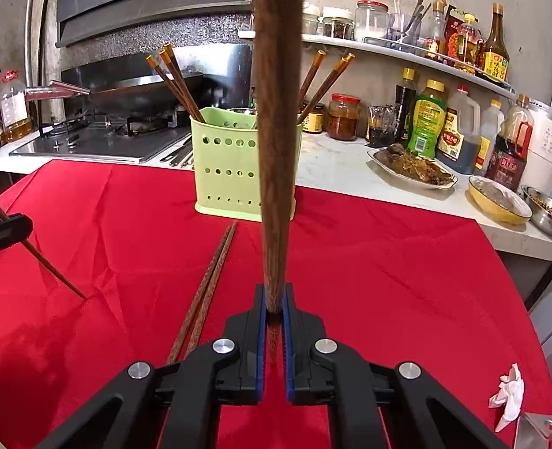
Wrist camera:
Check whether the distance from the camera to the point at (353, 402) exceeds 0.1m. Format: JSON

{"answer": false}

Depth estimate for the point at (426, 131), please. (Unit: meters) Format: JSON

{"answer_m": 0.684}

What's the length of the vector from the point at (317, 149) to the point at (390, 143)? (Unit: meters) Format: JSON

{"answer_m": 0.239}

Let me know the depth of the point at (317, 149). (Unit: meters) Format: JSON

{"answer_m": 0.662}

